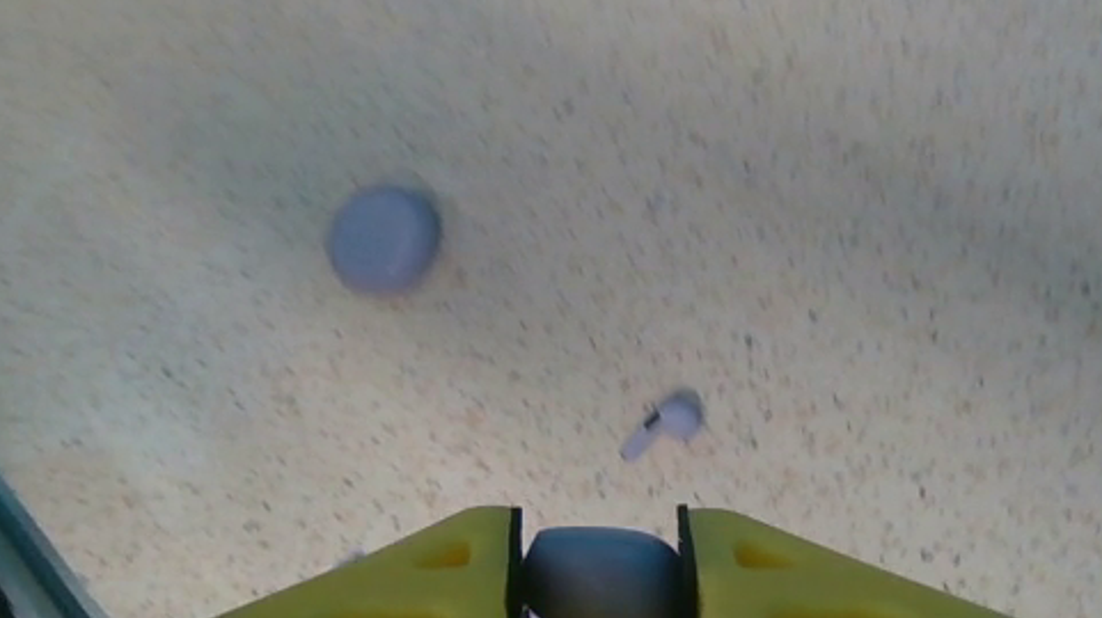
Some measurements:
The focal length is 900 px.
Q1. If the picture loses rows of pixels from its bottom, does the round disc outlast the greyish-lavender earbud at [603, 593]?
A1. yes

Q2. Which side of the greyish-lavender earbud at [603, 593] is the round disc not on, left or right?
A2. right

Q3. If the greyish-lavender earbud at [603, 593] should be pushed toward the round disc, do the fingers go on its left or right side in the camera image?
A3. right

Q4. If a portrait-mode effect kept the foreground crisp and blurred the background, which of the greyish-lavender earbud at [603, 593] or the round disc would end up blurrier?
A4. the round disc

